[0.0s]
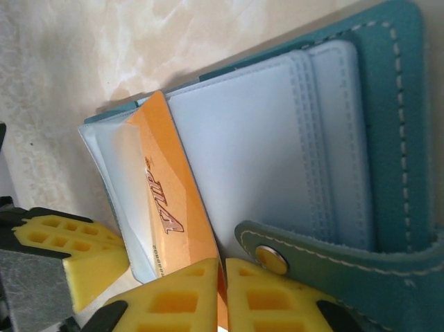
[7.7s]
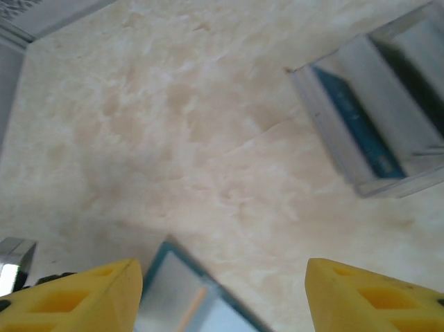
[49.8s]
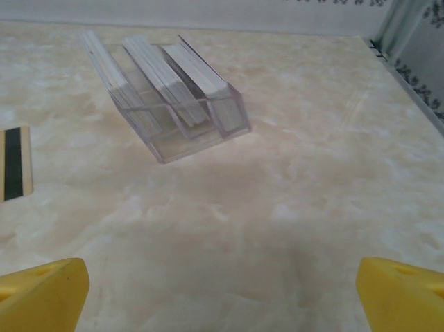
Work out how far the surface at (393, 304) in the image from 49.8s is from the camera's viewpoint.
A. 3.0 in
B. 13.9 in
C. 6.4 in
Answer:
A
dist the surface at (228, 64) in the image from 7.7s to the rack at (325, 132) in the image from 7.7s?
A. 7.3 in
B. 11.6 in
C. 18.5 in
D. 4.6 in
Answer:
A
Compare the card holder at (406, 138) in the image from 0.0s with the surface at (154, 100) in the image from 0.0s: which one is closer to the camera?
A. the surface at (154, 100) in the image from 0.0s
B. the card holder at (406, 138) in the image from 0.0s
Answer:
B
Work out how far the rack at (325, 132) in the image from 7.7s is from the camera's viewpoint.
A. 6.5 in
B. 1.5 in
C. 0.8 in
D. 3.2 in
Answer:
A
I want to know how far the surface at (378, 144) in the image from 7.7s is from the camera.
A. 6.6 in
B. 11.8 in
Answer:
A
